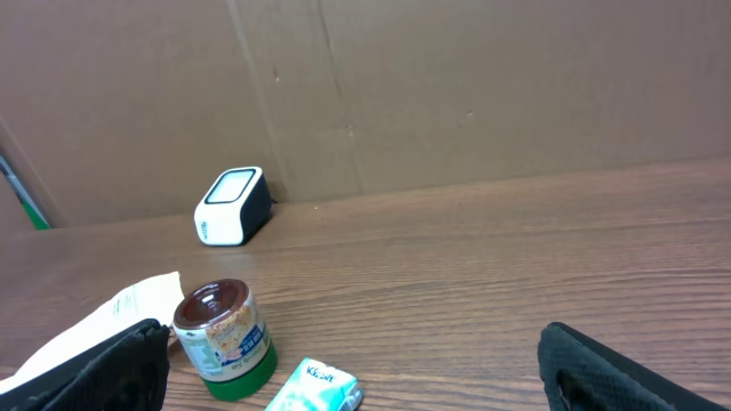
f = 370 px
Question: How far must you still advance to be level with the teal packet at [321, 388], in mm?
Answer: Approx. 123 millimeters

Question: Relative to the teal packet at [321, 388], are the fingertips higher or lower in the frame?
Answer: Higher

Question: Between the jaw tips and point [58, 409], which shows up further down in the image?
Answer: Point [58, 409]

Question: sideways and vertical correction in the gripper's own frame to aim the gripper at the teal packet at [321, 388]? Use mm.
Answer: 31 millimeters to the left, 171 millimeters down

